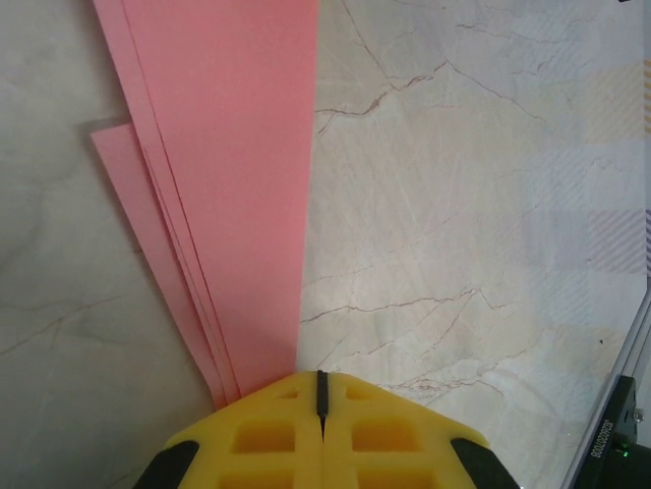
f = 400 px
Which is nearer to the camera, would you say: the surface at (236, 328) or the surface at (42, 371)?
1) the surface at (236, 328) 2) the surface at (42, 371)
2
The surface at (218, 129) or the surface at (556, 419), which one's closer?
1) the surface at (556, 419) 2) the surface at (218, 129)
2
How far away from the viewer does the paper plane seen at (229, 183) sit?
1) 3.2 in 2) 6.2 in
1
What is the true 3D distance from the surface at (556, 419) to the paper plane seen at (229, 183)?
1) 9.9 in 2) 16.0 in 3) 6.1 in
1
